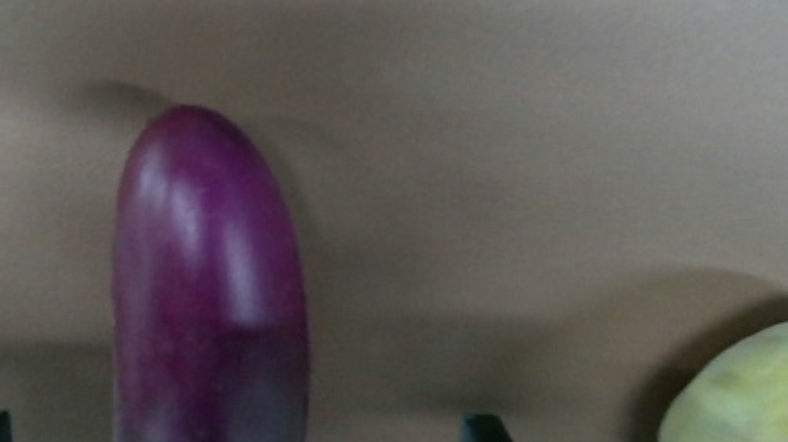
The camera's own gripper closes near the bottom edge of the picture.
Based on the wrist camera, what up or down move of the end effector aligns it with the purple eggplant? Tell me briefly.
Roughly 2.7 centimeters up.
